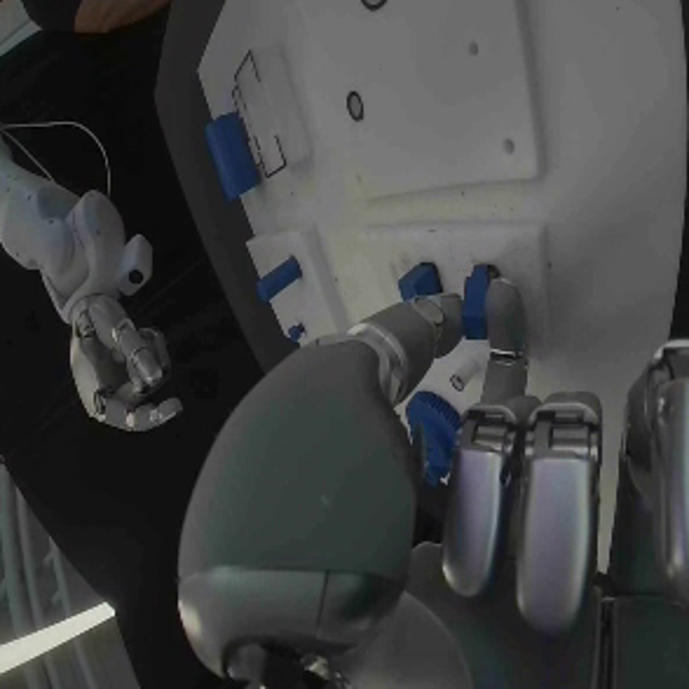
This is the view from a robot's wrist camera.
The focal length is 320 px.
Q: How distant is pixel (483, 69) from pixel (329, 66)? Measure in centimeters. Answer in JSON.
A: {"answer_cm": 9.2}
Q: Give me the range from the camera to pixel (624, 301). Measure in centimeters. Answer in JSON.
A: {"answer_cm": 8.7}
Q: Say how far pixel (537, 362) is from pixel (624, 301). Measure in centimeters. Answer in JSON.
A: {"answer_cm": 5.4}
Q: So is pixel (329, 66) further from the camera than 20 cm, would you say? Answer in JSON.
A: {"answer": false}
